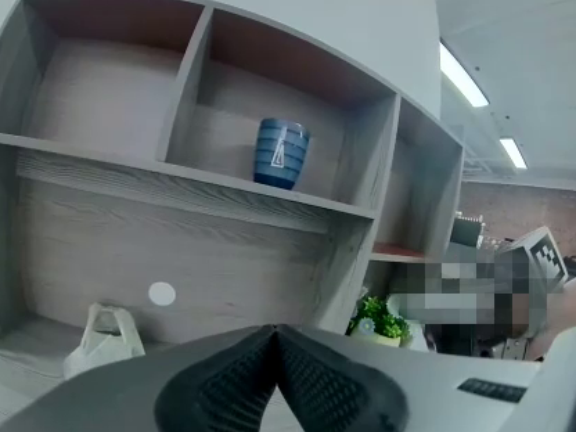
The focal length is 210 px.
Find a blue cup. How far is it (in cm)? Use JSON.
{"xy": [281, 146], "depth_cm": 26.9}
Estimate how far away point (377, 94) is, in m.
0.314
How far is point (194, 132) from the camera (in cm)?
32.4
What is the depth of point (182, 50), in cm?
28.1
